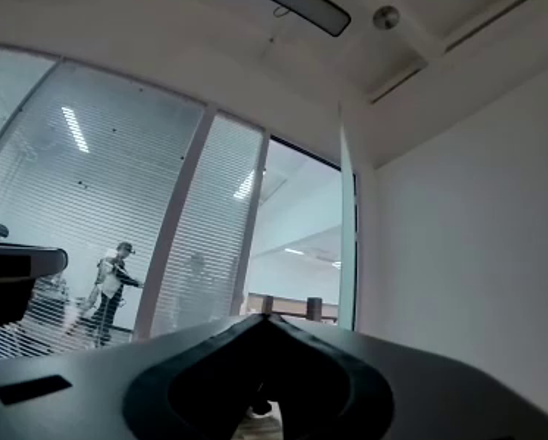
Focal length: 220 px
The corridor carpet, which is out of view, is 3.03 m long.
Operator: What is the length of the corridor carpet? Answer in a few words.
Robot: 3.03 m
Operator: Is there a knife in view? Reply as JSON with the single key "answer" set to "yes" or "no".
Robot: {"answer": "no"}
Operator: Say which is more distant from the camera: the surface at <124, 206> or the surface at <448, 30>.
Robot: Farther: the surface at <448, 30>
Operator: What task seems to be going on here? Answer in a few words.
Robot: Approaching or passing through a doorway
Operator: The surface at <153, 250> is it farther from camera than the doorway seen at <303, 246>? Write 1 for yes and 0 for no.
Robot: 0
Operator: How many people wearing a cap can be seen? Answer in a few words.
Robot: One person
